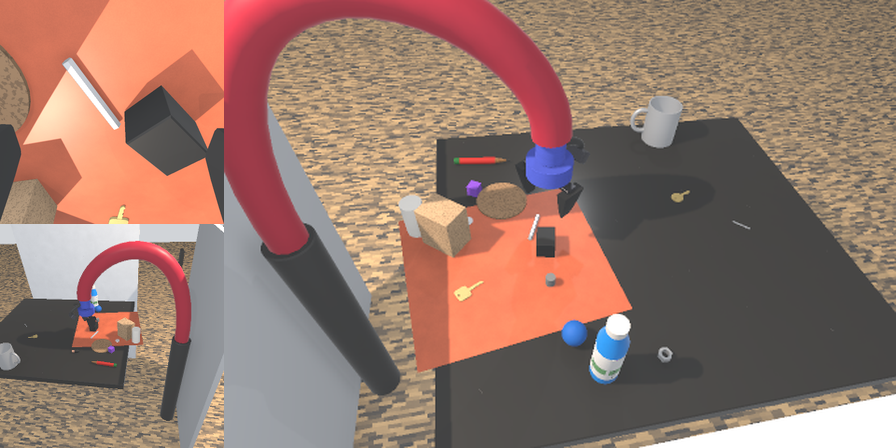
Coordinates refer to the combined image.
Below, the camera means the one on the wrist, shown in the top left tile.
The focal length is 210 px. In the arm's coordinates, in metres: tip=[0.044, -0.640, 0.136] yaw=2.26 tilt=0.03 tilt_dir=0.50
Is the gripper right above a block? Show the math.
Block: at (164, 132)
Spot straight below the gripper: (114, 70)
Error right in the picture ≈ 0.031 m
Error up in the picture ≈ -0.023 m
Picture right, in the arm's axes = (cos(yaw), sin(yaw)) = (cos(2.26), sin(2.26)) = (-0.636, 0.772)
Picture up, in the arm's axes = (-sin(yaw), cos(yaw)) = (-0.772, -0.636)
Move = error right × picture right + error up × picture up = 0.031 × (-0.636, 0.772) + (-0.023) × (-0.772, -0.636) = (-0.002, 0.039) m
Target = tip + move = (0.044, -0.640) + (-0.002, 0.039) = (0.042, -0.601) m
Distance to move = √((-0.002)² + 0.039²) = 0.039 m
Lined up (within 0.02 m)? 0.039 ≥ 0.02, so no
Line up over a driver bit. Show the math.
Driver bit: at (91, 92)
Spot straight below the gripper: (114, 70)
Error right in the picture ≈ -0.016 m
Error up in the picture ≈ -0.013 m
Picture right, in the arm's axes = (cos(yaw), sin(yaw)) = (cos(2.26), sin(2.26)) = (-0.636, 0.772)
Picture up, in the arm's axes = (-sin(yaw), cos(yaw)) = (-0.772, -0.636)
Move = error right × picture right + error up × picture up = -0.016 × (-0.636, 0.772) + (-0.013) × (-0.772, -0.636) = (0.020, -0.004) m
Target = tip + move = (0.044, -0.640) + (0.020, -0.004) = (0.064, -0.644) m
Distance to move = √(0.020² + (-0.004)²) = 0.02040 m
Lined up before the move (within 0.02 m)? 0.02040 ≥ 0.02, so no
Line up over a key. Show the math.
Key: at (119, 218)
Spot straight below the gripper: (114, 70)
Error right in the picture ≈ 0.008 m
Error up in the picture ≈ -0.197 m
Picture right, in the arm's axes = (cos(yaw), sin(yaw)) = (cos(2.26), sin(2.26)) = (-0.636, 0.772)
Picture up, in the arm's axes = (-sin(yaw), cos(yaw)) = (-0.772, -0.636)
Move = error right × picture right + error up × picture up = 0.008 × (-0.636, 0.772) + (-0.197) × (-0.772, -0.636) = (0.147, 0.131) m
Target = tip + move = (0.044, -0.640) + (0.147, 0.131) = (0.191, -0.509) m
Distance to move = √(0.147² + 0.131²) = 0.197 m
Lined up before the move (within 0.02 m)? 0.197 ≥ 0.02, so no
